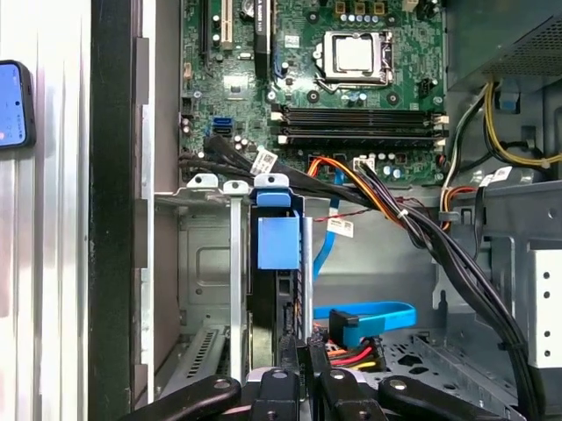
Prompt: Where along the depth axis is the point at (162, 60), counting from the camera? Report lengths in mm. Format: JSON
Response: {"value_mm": 258}

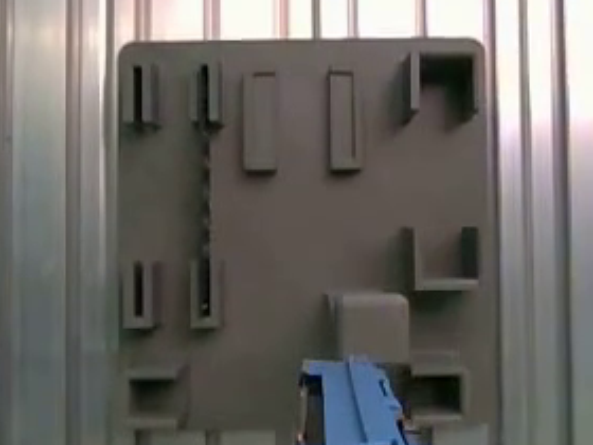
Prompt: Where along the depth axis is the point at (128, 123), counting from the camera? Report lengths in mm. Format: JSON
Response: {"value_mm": 469}

